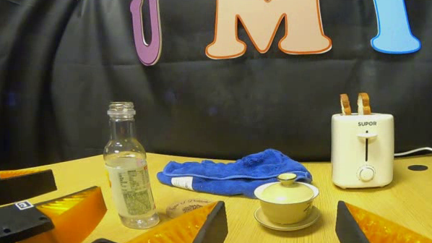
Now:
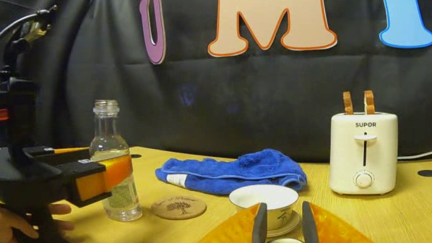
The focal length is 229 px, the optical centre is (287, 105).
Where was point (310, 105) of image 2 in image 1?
[305, 107]
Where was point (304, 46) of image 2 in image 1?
[300, 50]
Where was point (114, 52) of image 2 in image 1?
[103, 52]
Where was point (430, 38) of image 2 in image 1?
[417, 44]
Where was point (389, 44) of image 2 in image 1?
[380, 50]
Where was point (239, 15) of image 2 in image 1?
[237, 18]
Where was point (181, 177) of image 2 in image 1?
[187, 180]
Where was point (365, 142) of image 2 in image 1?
[366, 140]
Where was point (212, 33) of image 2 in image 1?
[209, 35]
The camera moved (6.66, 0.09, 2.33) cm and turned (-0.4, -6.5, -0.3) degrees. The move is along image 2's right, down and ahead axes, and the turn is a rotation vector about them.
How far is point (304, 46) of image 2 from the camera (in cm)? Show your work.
Match in image 1: (300, 50)
Lens distortion: too large to triangulate
Estimated depth ≈ 61.9 cm
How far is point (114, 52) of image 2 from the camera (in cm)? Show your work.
Match in image 1: (103, 52)
Lens distortion: too large to triangulate
Estimated depth ≈ 74.8 cm
